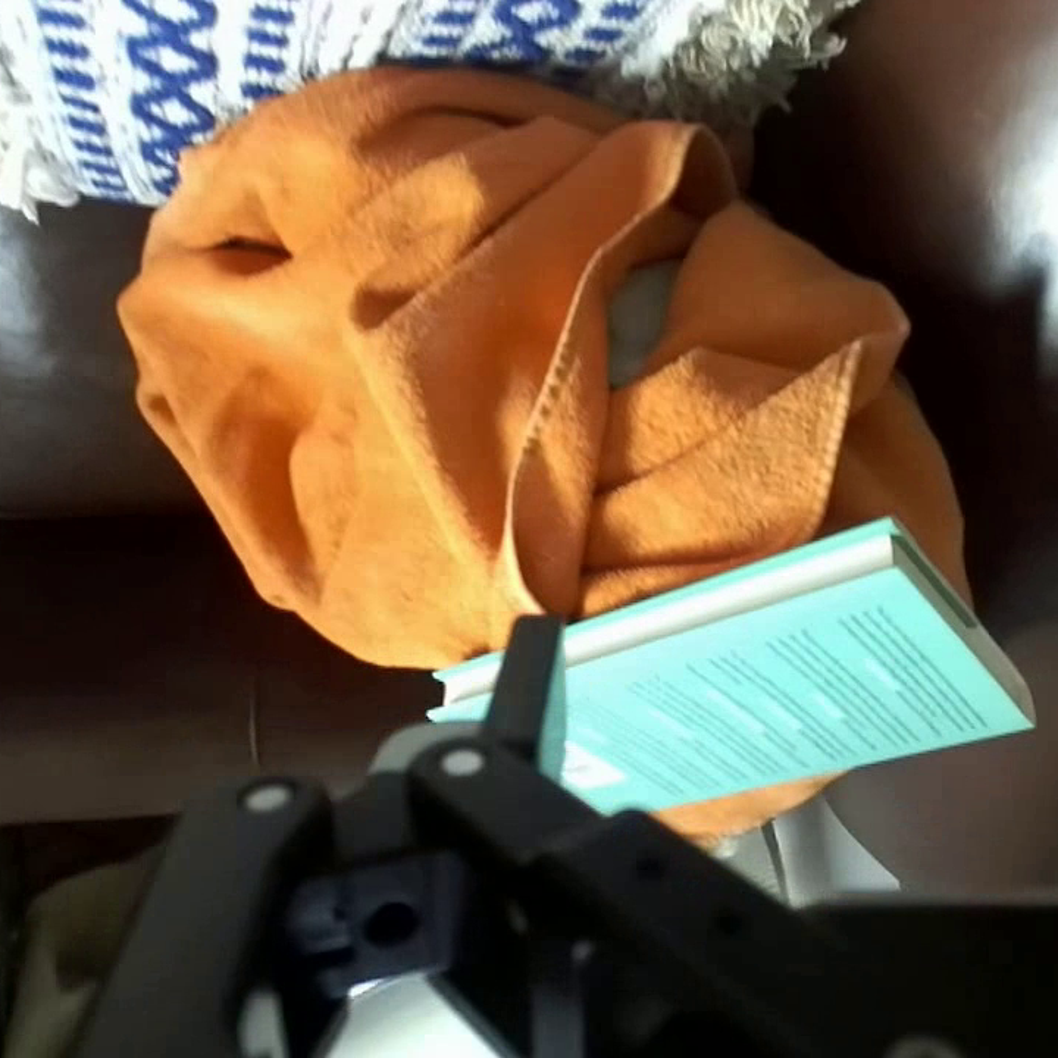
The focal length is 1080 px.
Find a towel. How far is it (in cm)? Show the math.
Location: (404, 232)
Edges: (493, 73), (567, 616)
Apparent span = sqrt((567 - 493)^2 + (616 - 73)^2) = 548 px
Real span: about 26.4 cm
Distance from the camera = focal length * real span / apparent span = 1080 * 26.4 / 548 = 52.0 cm
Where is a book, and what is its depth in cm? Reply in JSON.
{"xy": [808, 666], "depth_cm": 45.4}
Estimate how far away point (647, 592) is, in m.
0.470
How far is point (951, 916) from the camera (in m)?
0.095
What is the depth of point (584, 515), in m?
0.468
